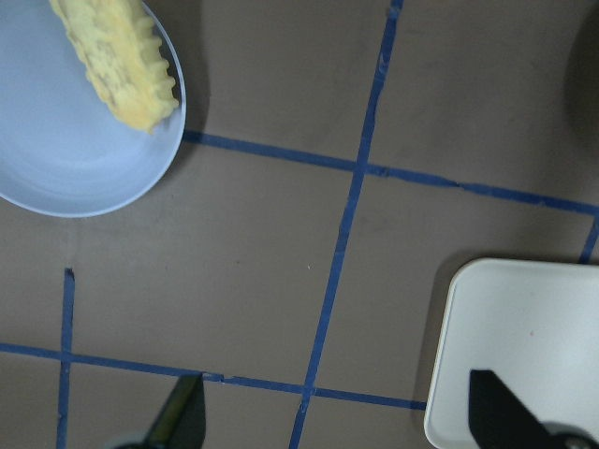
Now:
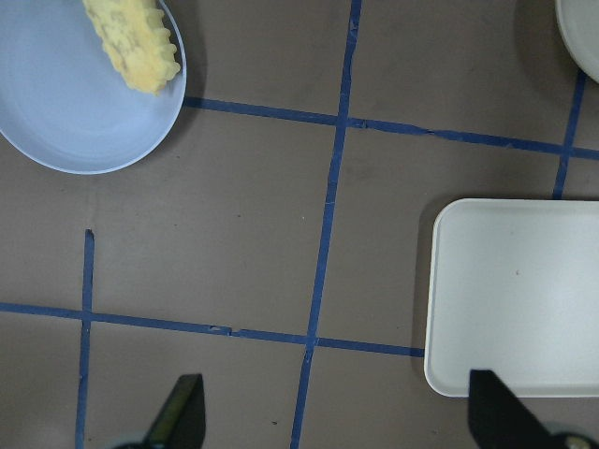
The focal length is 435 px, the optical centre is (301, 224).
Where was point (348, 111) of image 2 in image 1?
[368, 157]
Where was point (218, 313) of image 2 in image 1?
[210, 361]
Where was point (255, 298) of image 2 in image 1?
[251, 348]
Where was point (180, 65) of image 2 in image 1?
[178, 100]
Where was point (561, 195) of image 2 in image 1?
[588, 260]
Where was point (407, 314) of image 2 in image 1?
[411, 370]
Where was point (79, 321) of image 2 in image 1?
[57, 361]
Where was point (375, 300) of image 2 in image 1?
[379, 355]
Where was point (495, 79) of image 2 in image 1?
[536, 132]
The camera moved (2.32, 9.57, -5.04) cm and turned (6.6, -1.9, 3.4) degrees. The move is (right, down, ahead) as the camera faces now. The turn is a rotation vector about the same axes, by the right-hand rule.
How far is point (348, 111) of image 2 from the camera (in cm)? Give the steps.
Same point in image 1: (368, 157)
Lens distortion: small
Without the rotation = (368, 157) rotated by (-6.6, 1.9, -3.4) degrees = (379, 203)
Parallax in y = 203 − 111 = 92 px
Pixels from centre = 203 − 224 = -21 px
Depth = (focal length × move down − pixels from centre × move ahead) / parallax = (435 × 9.57 − (-21) × (-5.04)) / 92 = (4162.95 − 105.84) / 92 = 4057.11 / 92 = 44.1 cm
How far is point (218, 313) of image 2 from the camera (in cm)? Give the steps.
Same point in image 1: (210, 361)
Lens distortion: small
Without the rotation = (210, 361) rotated by (-6.6, 1.9, -3.4) degrees = (231, 422)
Parallax in y = 422 − 313 = 109 px
Pixels from centre = 422 − 224 = 198 px
Depth = (focal length × move down − pixels from centre × move ahead) / parallax = (435 × 9.57 − 198 × (-5.04)) / 109 = (4162.95 − (-997.92)) / 109 = 5160.87 / 109 = 47.3 cm
